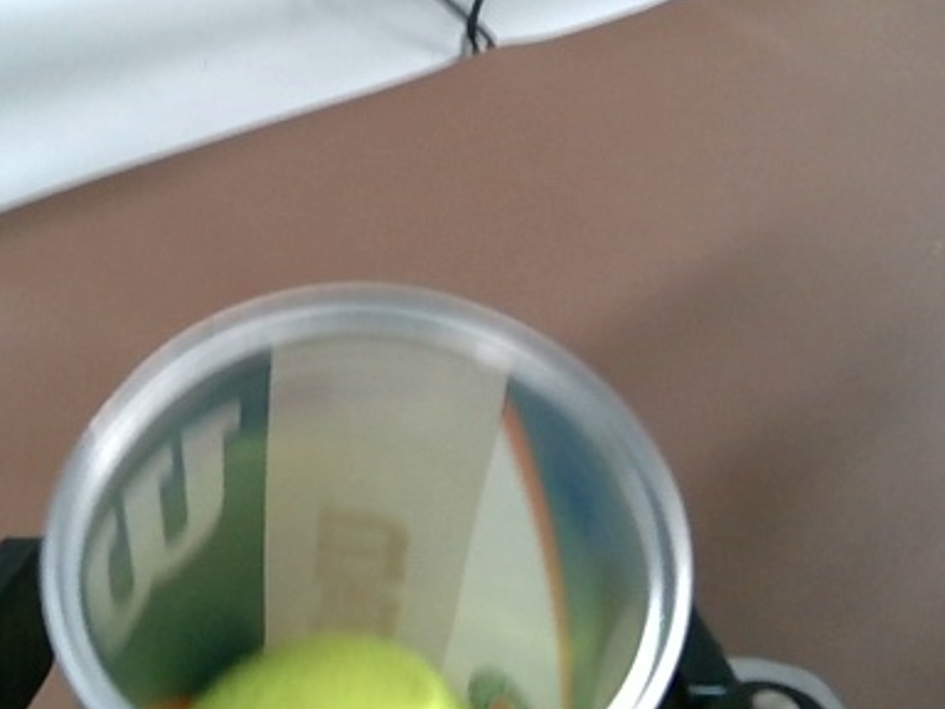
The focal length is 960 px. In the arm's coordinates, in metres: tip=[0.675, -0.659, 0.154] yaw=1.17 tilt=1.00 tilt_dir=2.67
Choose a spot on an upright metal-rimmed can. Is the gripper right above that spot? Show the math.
Upright metal-rimmed can: pixel (365, 454)
Spot straight below the gripper: (334, 602)
Gap right in the image: about 0.003 m
Gap up in the image: about 0.007 m
Image right, in the arm's axes = (cos(yaw), sin(yaw)) = (cos(1.17), sin(1.17)) = (0.390, 0.921)
Image up, in the arm's axes = (-sin(yaw), cos(yaw)) = (-0.921, 0.390)
Move = gap right * image right + gap up * image up = 0.003 * (0.390, 0.921) + 0.007 * (-0.921, 0.390) = (-0.005, 0.005) m
New position = tip + move = (0.675, -0.659) + (-0.005, 0.005) = (0.670, -0.654) m
Length of the move = sqrt((-0.005)^2 + 0.005^2) = 0.007 m
Lined up (within 0.02 m)? 0.007 < 0.02, so yes
